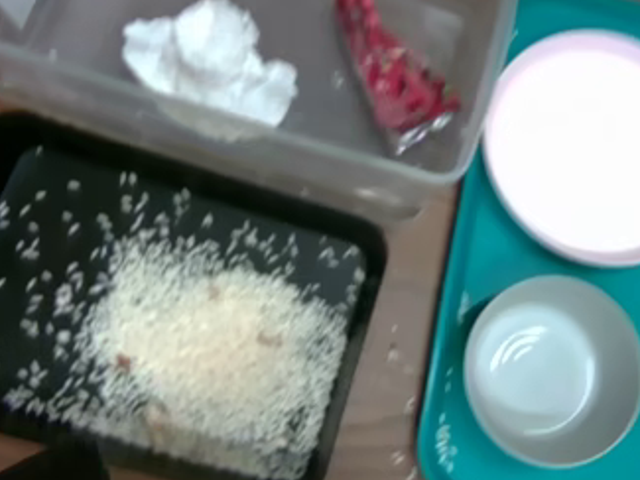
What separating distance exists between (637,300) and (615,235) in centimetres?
5.1

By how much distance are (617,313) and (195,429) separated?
286 millimetres

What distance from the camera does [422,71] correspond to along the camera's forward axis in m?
0.449

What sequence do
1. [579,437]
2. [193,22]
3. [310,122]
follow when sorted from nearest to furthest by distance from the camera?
[579,437]
[193,22]
[310,122]

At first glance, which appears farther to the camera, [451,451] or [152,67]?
[152,67]

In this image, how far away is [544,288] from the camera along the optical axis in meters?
0.420

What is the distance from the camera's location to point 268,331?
0.436 metres

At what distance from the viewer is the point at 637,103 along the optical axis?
0.476 m

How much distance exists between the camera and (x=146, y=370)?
16.93 inches

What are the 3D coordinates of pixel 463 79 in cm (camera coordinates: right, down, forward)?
(10.1, -11.2, 44.0)

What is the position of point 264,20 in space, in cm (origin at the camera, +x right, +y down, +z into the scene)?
(-3.9, -16.2, 48.6)

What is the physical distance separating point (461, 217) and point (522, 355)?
10.6cm

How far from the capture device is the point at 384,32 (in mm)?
467

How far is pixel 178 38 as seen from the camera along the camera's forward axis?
17.14 inches

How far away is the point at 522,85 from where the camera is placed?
1.544 feet

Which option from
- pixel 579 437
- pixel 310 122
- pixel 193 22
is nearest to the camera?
pixel 579 437

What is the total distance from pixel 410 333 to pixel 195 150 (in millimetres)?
190

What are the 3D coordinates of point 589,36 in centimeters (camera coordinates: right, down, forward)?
(20.8, -15.8, 47.0)

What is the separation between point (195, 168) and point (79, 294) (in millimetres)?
111

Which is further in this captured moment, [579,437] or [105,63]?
[105,63]

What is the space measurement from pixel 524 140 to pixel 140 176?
10.86 inches

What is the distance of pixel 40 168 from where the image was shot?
46.0 cm

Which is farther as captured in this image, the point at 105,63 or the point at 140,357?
the point at 105,63
